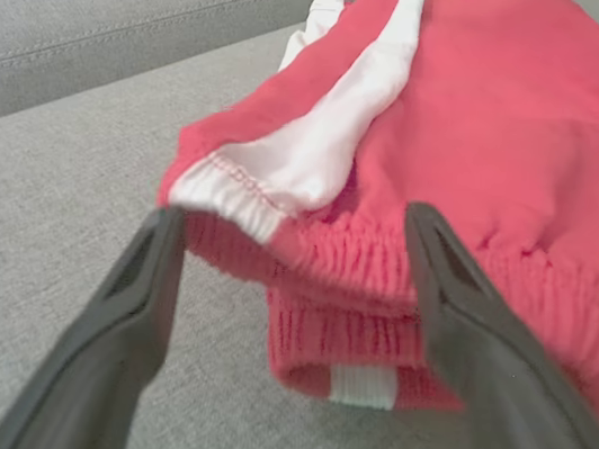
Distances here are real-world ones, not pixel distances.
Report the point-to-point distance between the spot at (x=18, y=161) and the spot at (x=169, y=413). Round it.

~0.14 m

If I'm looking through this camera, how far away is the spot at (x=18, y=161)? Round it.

~0.23 m

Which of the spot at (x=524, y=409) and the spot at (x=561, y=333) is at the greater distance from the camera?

the spot at (x=561, y=333)

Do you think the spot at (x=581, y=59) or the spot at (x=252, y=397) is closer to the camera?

the spot at (x=252, y=397)

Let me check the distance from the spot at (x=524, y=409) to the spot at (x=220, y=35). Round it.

~0.45 m

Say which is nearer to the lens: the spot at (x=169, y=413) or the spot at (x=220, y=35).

the spot at (x=169, y=413)

